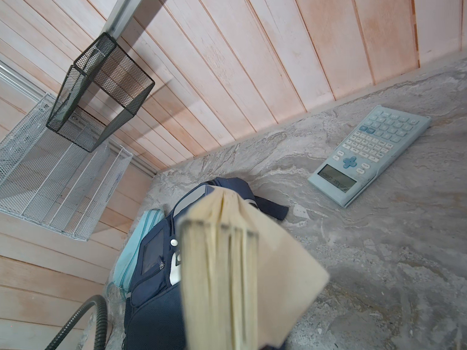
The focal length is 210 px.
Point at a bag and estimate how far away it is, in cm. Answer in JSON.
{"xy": [152, 216], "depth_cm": 63.8}
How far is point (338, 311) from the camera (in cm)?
25.9
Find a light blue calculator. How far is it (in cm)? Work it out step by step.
Location: (387, 131)
Edges: (352, 132), (387, 166)
Size in the image = √((387 − 352)² + (166 − 132)²) = 49 px
Physical size ≈ 7.9 cm
Depth = focal length × physical size ÷ size in the image = 210 × 7.9 ÷ 49 = 33.9 cm
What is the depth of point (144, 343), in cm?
36.4
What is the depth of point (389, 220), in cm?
27.0
